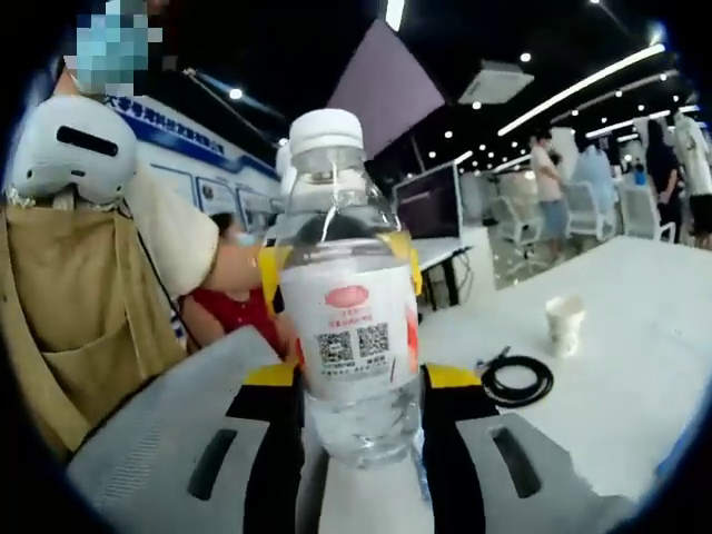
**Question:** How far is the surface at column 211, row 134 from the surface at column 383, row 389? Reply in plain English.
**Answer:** The straight-line distance between the surface at column 211, row 134 and the surface at column 383, row 389 is 124 inches.

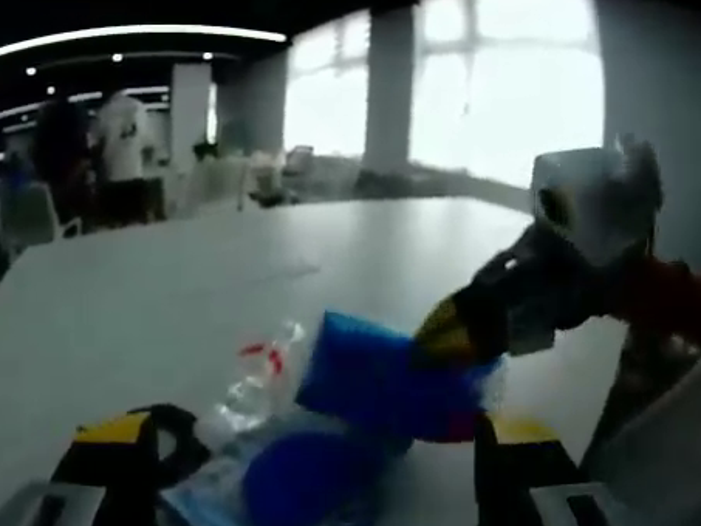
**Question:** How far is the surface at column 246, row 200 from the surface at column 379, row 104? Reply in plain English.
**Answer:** The straight-line distance between the surface at column 246, row 200 and the surface at column 379, row 104 is 67 inches.

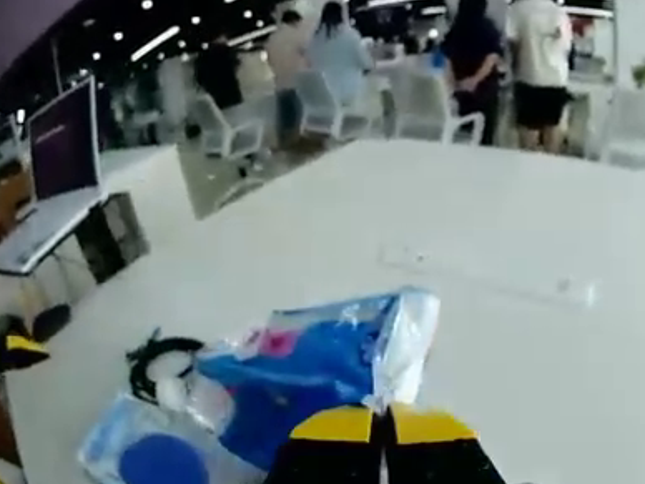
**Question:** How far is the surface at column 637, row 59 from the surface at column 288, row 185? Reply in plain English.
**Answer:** The straight-line distance between the surface at column 637, row 59 and the surface at column 288, row 185 is 205 inches.

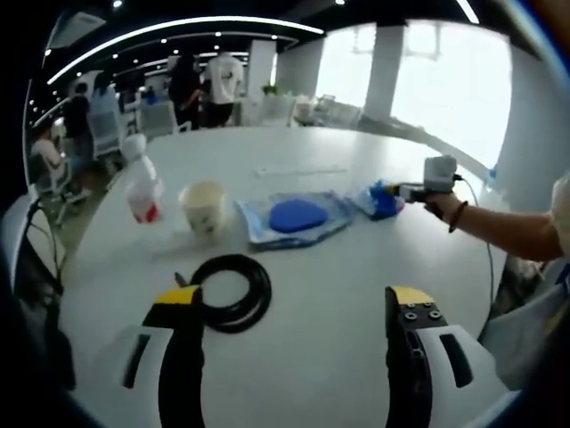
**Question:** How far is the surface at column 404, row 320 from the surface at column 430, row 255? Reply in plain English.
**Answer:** The straight-line distance between the surface at column 404, row 320 and the surface at column 430, row 255 is 13 inches.

